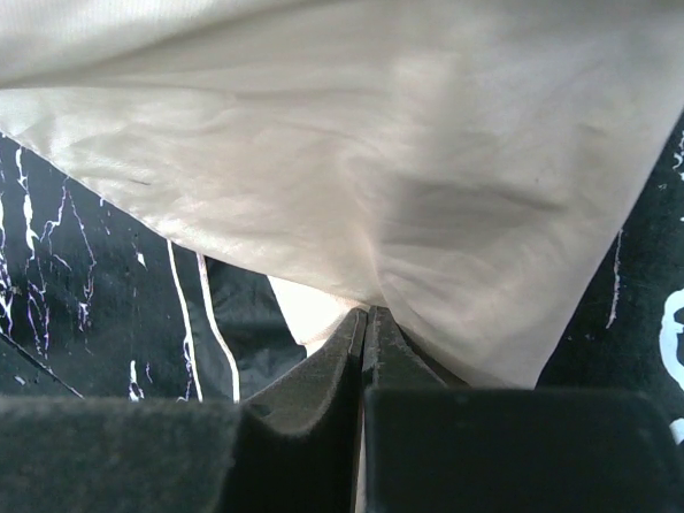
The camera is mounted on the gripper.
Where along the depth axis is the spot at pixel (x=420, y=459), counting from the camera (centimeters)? About 3.1 cm
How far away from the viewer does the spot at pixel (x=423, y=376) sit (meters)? About 0.090 m
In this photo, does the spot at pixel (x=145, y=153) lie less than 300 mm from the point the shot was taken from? Yes
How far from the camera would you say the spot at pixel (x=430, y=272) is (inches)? About 5.3 in
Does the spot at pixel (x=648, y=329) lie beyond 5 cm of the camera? Yes
